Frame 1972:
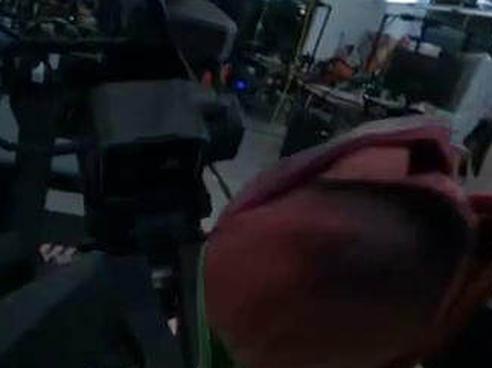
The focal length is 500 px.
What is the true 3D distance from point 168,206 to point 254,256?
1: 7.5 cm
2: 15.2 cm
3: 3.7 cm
2
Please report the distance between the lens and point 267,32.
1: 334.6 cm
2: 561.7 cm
2
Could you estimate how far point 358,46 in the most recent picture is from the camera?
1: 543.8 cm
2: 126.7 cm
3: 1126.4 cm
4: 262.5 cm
1
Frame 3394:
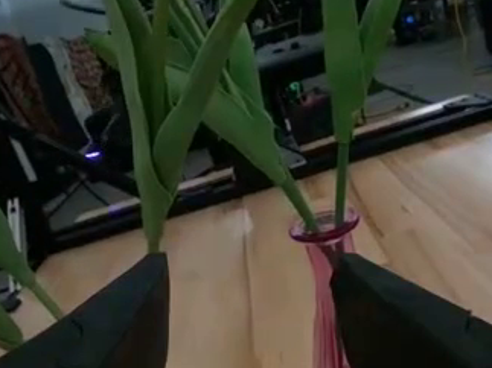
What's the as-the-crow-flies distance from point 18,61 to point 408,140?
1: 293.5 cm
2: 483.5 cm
2
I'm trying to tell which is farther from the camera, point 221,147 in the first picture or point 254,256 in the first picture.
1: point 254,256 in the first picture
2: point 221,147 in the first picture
2
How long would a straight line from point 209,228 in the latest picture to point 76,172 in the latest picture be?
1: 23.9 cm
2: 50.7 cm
1
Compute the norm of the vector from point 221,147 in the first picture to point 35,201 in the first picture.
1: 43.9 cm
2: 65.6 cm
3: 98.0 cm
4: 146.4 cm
1
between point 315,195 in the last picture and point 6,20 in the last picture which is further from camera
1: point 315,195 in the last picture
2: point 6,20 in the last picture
2
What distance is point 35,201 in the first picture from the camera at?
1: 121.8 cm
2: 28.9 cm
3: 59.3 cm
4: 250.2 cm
3
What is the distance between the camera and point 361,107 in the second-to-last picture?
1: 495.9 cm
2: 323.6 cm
1
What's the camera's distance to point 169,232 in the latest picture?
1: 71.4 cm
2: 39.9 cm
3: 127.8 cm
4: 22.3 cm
1
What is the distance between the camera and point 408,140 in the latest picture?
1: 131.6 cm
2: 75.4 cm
2
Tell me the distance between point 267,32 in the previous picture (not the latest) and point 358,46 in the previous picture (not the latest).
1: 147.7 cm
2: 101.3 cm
2
